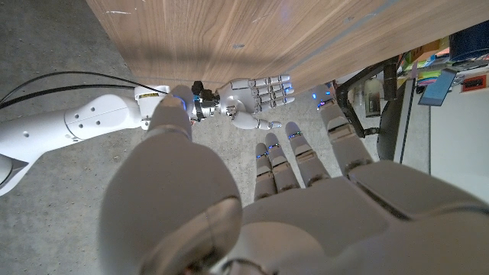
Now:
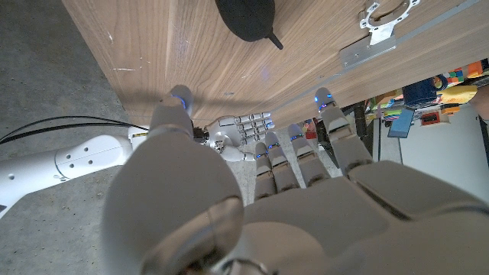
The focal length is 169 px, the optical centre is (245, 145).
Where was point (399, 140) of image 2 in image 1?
[431, 109]
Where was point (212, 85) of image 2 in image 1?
[218, 35]
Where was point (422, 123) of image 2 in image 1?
[463, 89]
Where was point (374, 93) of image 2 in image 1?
[412, 44]
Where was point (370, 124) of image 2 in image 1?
[401, 87]
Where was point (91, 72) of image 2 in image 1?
[95, 32]
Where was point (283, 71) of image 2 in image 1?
[302, 10]
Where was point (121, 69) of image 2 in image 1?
[114, 11]
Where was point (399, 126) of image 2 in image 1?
[433, 92]
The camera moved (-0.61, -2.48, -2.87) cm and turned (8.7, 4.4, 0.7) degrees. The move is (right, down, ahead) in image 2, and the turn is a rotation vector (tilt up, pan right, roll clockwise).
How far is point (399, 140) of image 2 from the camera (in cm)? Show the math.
In image 1: (431, 109)
Lens distortion: small
With the camera's turn undone = (431, 109) rotated by (-8.7, -4.4, -0.7) degrees = (401, 135)
Shift in y = 135 − 140 = -5 px, too small to triangulate
Depth by eye ≈ 194.7 cm
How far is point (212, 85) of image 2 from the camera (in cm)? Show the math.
In image 1: (218, 35)
Lens distortion: small, but non-square pixels can throw off triangulation
Depth by eye ≈ 40.8 cm
